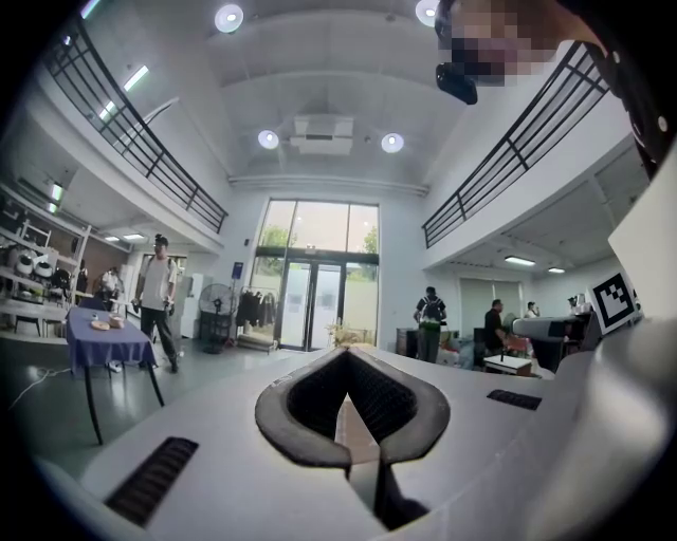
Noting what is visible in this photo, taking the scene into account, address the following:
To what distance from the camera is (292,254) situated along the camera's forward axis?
4.072 meters

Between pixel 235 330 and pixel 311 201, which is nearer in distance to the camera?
pixel 235 330

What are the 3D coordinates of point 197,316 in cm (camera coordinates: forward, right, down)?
(294.8, -345.8, 114.8)

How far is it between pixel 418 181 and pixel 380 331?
4.372m

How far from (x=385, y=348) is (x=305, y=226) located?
3805mm

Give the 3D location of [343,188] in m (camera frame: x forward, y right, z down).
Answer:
(4.465, 0.019, -2.382)

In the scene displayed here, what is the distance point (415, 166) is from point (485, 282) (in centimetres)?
416.0

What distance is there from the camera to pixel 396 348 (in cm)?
317.8

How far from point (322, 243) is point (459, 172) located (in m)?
3.717

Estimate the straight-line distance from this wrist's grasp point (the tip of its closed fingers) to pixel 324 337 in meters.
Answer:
3.927

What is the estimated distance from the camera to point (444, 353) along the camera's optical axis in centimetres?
276.9

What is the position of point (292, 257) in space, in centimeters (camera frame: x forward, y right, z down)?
(407.8, -131.4, -29.3)

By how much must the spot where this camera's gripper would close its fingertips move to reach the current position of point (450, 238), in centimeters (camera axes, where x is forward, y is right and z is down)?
(283.6, 223.2, -68.4)

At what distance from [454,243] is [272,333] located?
14.879 feet

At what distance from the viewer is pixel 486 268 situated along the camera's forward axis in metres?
3.992

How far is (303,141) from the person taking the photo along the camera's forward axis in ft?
10.612

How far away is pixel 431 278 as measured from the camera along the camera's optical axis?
389.0cm

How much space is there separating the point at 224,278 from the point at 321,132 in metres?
4.126

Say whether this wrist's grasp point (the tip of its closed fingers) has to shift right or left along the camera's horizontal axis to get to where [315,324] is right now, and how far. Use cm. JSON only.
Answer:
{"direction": "left", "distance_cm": 65.9}

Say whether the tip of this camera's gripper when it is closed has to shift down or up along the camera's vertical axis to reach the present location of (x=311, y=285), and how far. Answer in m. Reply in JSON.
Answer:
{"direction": "down", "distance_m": 0.386}

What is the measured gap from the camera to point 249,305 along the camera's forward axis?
329.0cm

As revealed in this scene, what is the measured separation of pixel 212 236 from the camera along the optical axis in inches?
129.75

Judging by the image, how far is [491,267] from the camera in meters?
3.975
